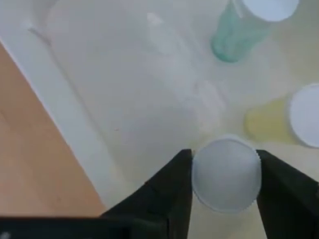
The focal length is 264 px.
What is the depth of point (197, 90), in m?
0.168
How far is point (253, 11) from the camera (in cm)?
11.0
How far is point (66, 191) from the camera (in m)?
0.155
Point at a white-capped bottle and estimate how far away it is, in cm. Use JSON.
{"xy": [224, 174], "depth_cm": 9.6}
